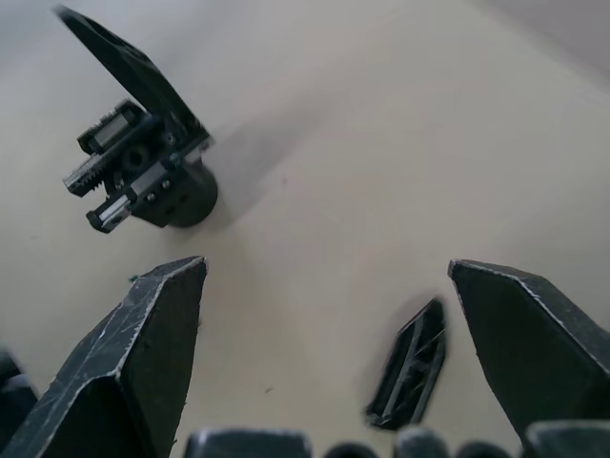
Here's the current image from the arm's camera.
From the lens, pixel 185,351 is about 3 inches away.
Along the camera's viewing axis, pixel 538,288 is 3 inches out.
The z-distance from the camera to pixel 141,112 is 7 inches.
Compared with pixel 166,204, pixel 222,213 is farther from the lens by 2 inches.
